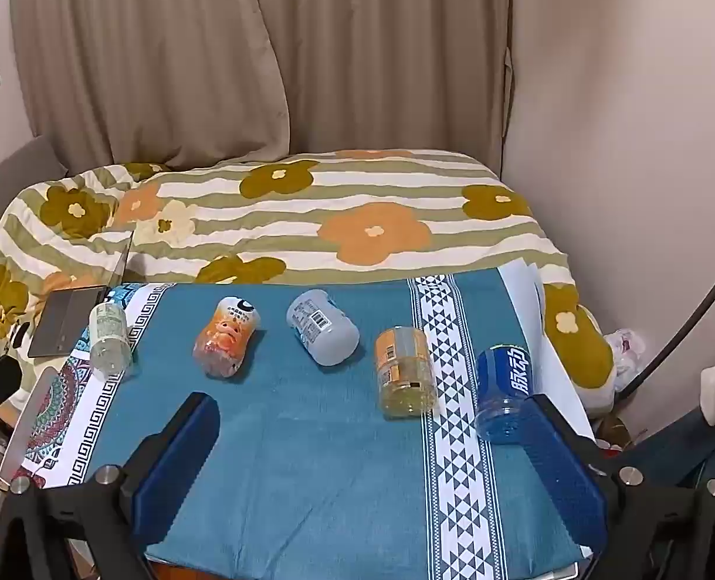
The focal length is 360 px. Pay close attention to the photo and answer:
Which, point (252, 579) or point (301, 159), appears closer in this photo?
point (252, 579)

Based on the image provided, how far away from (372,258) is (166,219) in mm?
746

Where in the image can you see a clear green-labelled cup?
(108,335)

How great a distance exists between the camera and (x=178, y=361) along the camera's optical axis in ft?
1.420

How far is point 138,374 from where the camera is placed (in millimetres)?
415

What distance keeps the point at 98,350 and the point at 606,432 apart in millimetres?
1061

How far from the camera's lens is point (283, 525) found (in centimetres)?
28.0

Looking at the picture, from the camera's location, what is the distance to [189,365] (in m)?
0.427

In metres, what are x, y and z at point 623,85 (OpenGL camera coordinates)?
(0.669, 0.526, -0.611)

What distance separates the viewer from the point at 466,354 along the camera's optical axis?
0.424 m

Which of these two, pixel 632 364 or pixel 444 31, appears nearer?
pixel 632 364

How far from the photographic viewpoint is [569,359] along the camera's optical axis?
550mm

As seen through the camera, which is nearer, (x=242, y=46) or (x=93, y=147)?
(x=242, y=46)

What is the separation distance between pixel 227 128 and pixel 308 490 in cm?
144.7

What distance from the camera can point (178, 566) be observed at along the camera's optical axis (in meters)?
0.239

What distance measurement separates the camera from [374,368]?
1.368ft

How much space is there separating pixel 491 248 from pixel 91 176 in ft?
5.292

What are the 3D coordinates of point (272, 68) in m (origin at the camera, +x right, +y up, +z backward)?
(-0.316, 0.814, -1.118)
